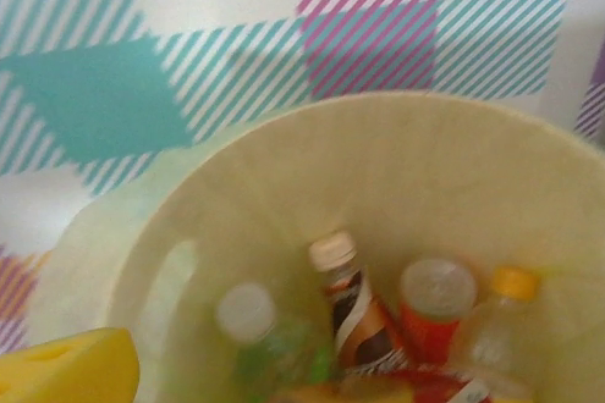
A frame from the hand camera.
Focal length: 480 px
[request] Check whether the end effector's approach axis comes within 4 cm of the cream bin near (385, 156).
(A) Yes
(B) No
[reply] (B) No
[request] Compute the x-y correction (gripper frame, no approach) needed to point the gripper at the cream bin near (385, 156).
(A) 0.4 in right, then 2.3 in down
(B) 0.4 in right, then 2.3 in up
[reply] (A) 0.4 in right, then 2.3 in down
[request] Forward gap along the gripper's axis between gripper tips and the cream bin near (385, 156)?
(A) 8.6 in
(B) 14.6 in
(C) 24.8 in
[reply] (A) 8.6 in
